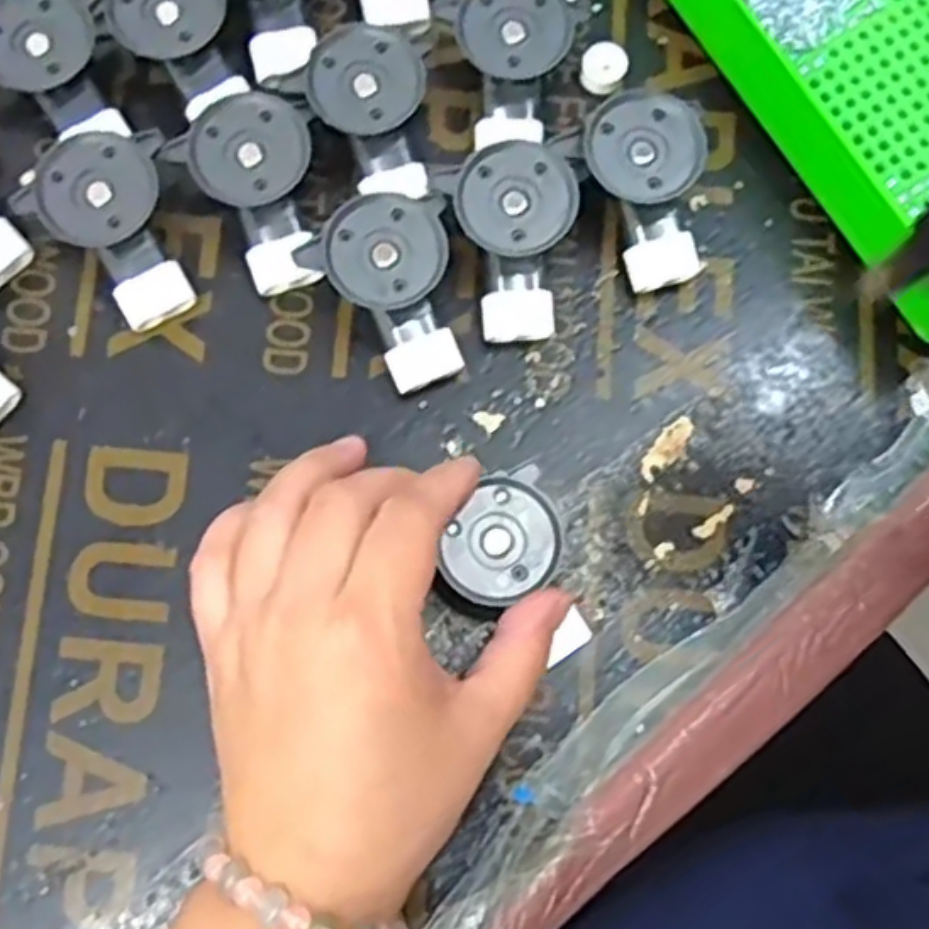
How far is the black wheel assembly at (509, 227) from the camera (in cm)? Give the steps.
Edge pixels: (501, 143), (548, 339)
Real size ≈ 7.5 cm
Size in pixels = √((548 - 501)² + (339 - 143)²) = 202 px
Focal length ≈ 950 px
Distance = focal length · real size / size in pixels = 950 · 7.5 / 202 = 35.3 cm
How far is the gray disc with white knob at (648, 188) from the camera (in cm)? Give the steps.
Edge pixels: (628, 91), (691, 280)
Real size ≈ 7.5 cm
Size in pixels = √((691 - 628)² + (280 - 91)²) = 199 px
Distance = focal length · real size / size in pixels = 950 · 7.5 / 199 = 35.8 cm
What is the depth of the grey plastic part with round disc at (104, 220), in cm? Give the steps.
Edge pixels: (50, 148), (196, 300)
Real size ≈ 7.8 cm
Size in pixels = √((196 - 50)² + (300 - 148)²) = 211 px
Distance = focal length · real size / size in pixels = 950 · 7.8 / 211 = 35.1 cm
